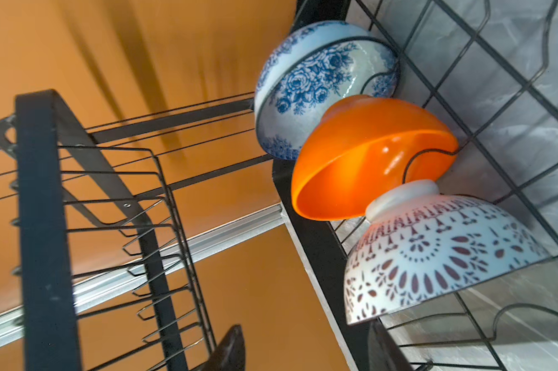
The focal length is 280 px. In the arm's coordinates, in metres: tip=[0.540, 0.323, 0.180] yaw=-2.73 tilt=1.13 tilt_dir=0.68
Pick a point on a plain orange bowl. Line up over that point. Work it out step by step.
Plain orange bowl: pixel (370, 133)
Where the gripper would land: (473, 242)
Gap right in the image ≈ -0.063 m
Gap up in the image ≈ 0.021 m
Image right, in the arm's axes = (cos(yaw), sin(yaw)) = (cos(-2.73), sin(-2.73)) = (-0.916, -0.400)
Image up, in the arm's axes = (-sin(yaw), cos(yaw)) = (0.400, -0.916)
Move = gap right × image right + gap up × image up = -0.063 × (-0.916, -0.400) + 0.021 × (0.400, -0.916) = (0.066, 0.006) m
New position = tip + move = (0.540, 0.323) + (0.066, 0.006) = (0.606, 0.329) m
Length of the move = √(0.066² + 0.006²) = 0.066 m
Lined up before moving (within 0.02 m)? 0.066 ≥ 0.02, so no
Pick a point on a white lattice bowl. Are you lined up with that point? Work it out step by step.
White lattice bowl: pixel (439, 243)
Where the gripper would land: (473, 242)
Gap right in the image ≈ -0.008 m
Gap up in the image ≈ -0.004 m
Image right, in the arm's axes = (cos(yaw), sin(yaw)) = (cos(-2.73), sin(-2.73)) = (-0.916, -0.400)
Image up, in the arm's axes = (-sin(yaw), cos(yaw)) = (0.400, -0.916)
Move = gap right × image right + gap up × image up = -0.008 × (-0.916, -0.400) + (-0.004) × (0.400, -0.916) = (0.006, 0.007) m
New position = tip + move = (0.540, 0.323) + (0.006, 0.007) = (0.546, 0.330) m
Length of the move = √(0.006² + 0.007²) = 0.009 m
Lined up (within 0.02 m)? 0.009 < 0.02, so yes
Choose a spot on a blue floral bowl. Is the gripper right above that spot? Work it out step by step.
Blue floral bowl: pixel (330, 62)
Where the gripper would land: (473, 242)
Gap right in the image ≈ -0.131 m
Gap up in the image ≈ 0.031 m
Image right, in the arm's axes = (cos(yaw), sin(yaw)) = (cos(-2.73), sin(-2.73)) = (-0.916, -0.400)
Image up, in the arm's axes = (-sin(yaw), cos(yaw)) = (0.400, -0.916)
Move = gap right × image right + gap up × image up = -0.131 × (-0.916, -0.400) + 0.031 × (0.400, -0.916) = (0.132, 0.024) m
New position = tip + move = (0.540, 0.323) + (0.132, 0.024) = (0.672, 0.347) m
Length of the move = √(0.132² + 0.024²) = 0.134 m
Lined up (within 0.02 m)? 0.134 ≥ 0.02, so no
